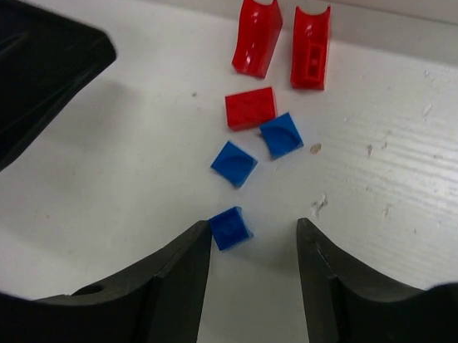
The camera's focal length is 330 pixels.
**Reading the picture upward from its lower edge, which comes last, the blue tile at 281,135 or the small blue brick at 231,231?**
the blue tile

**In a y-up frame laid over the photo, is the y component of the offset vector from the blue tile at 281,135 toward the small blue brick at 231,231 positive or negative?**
negative

